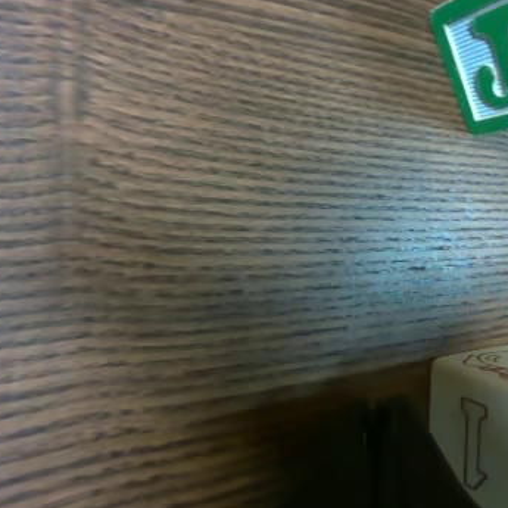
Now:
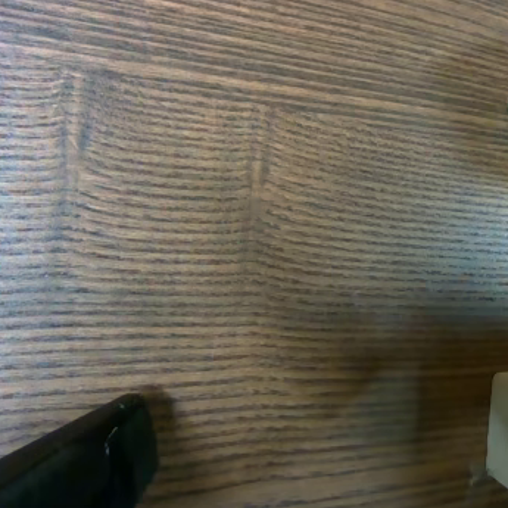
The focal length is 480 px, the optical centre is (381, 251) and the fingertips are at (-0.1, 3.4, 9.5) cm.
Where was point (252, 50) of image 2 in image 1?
out of view
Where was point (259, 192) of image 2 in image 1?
[75, 130]
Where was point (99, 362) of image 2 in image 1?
out of view
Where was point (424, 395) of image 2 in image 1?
[348, 399]
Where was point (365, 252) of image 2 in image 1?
[254, 217]
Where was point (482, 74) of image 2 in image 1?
out of view
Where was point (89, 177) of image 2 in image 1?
out of view
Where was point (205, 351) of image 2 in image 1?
[0, 387]
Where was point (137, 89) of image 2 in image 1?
out of view
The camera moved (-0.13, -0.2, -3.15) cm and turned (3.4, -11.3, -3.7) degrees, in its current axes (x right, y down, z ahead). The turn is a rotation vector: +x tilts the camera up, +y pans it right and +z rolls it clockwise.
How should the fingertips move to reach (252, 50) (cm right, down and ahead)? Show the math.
Same point in image 1: out of view, so can't triangulate
Estimated depth ≈ 10.6 cm
Right of the camera = (x − centre x) × depth / focal length = (252 − 381) × 10.6 / 480 = -2.8 cm
Down from the camera = (y − centre y) × depth / focal length = (50 − 251) × 10.6 / 480 = -4.4 cm
From the fingertips = (right, down, depth) − fingertips = (-2.8, -4.4, 10.6) − (-0.1, 3.4, 9.5) = (-2.7, -7.8, 1.1) cm
Would the fingertips close on that exact spot? no
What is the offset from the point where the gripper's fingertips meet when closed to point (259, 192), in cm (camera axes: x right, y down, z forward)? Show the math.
Same point in image 1: (75, 130)
Lens distortion: small
With the camera's turn undone = (75, 130) rotated by (-3.4, 11.3, 3.7) degrees = (204, 155)
Disparity in x = 204 − 259 = -55 px
Pixels from centre = 204 − 381 = -177 px
Depth = (focal length × move right − pixels from centre × move ahead) / disparity = (480 × (-0.13) − (-177) × (-3.15)) / (-55) = (-62.4 − 557.55) / (-55) = -619.95 / (-55) = 11.3 cm
Right of the camera = (x − centre x) × depth / focal length = (259 − 381) × 11.3 / 480 = -2.9 cm
Down from the camera = (y − centre y) × depth / focal length = (192 − 251) × 11.3 / 480 = -1.4 cm
From the fingertips = (right, down, depth) − fingertips = (-2.9, -1.4, 11.3) − (-0.1, 3.4, 9.5) = (-2.8, -4.8, 1.8) cm
Would the fingertips close on that exact spot? no
